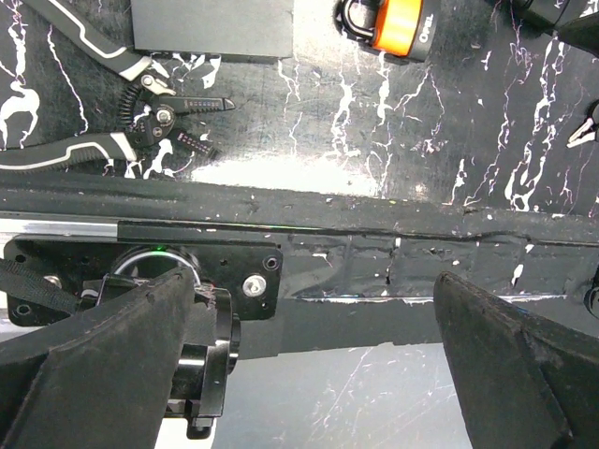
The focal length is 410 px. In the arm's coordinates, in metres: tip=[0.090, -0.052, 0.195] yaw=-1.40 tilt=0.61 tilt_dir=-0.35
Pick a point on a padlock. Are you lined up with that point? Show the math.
Padlock: pixel (401, 35)
Going straight down, the gripper lands at: (234, 171)
Gap right in the image ≈ 0.125 m
Gap up in the image ≈ 0.098 m
Image right, in the arm's axes = (cos(yaw), sin(yaw)) = (cos(-1.40), sin(-1.40)) = (0.170, -0.985)
Image up, in the arm's axes = (-sin(yaw), cos(yaw)) = (0.985, 0.170)
Move = gap right · image right + gap up · image up = 0.125 · (0.170, -0.985) + 0.098 · (0.985, 0.170) = (0.118, -0.106) m
Goal = tip + move = (0.090, -0.052) + (0.118, -0.106) = (0.208, -0.158) m
Length of the move = √(0.118² + (-0.106)²) = 0.159 m
Lined up (within 0.02 m)? 0.159 ≥ 0.02, so no
